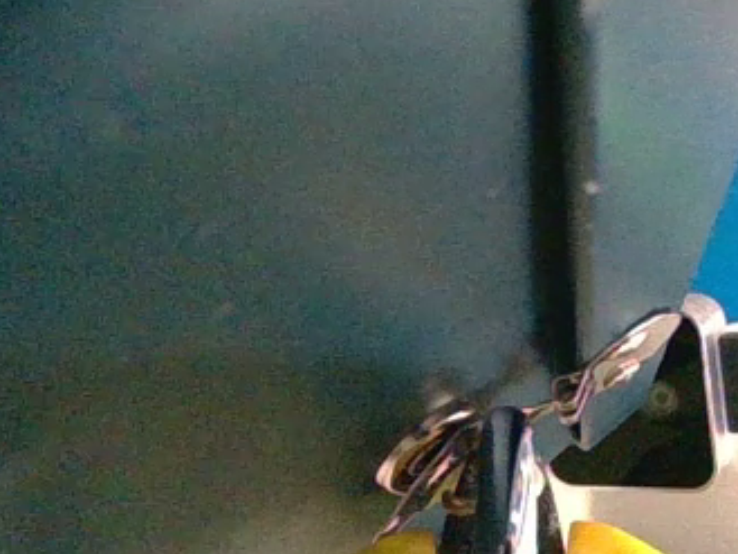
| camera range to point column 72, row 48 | 42 mm |
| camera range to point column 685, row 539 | 199 mm |
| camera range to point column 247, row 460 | 81 mm |
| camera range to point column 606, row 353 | 109 mm |
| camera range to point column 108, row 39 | 43 mm |
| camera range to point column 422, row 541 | 88 mm |
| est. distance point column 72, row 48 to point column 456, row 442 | 64 mm |
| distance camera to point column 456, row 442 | 95 mm |
